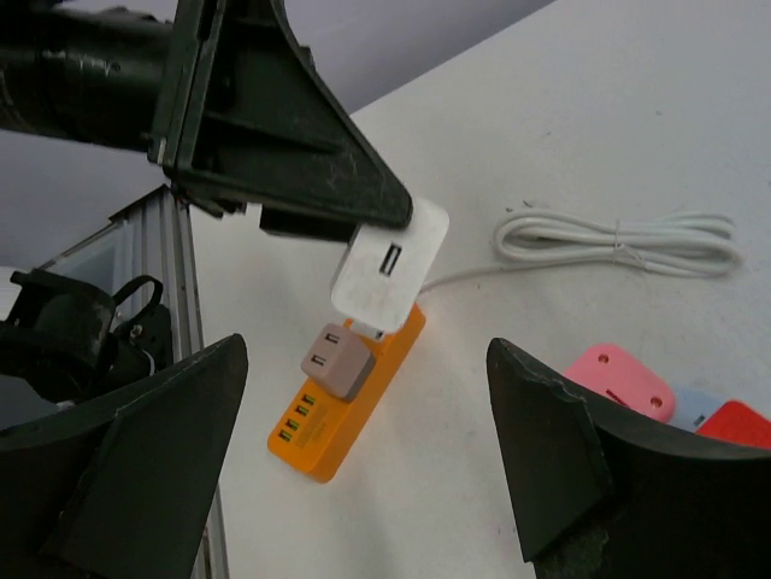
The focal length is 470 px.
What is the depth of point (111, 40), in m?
0.19
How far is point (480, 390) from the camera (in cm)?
35.3
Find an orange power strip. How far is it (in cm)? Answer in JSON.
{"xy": [315, 434], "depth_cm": 34.5}
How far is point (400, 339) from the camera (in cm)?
37.7
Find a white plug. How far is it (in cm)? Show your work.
Location: (383, 268)
Edges: (351, 242), (425, 276)
Span in the image = √((425 − 351)² + (276 − 242)²) = 81 px
Real span ≈ 3.2 cm
Distance from the camera = focal length × real span / span in the image = 470 × 3.2 / 81 = 18.6 cm
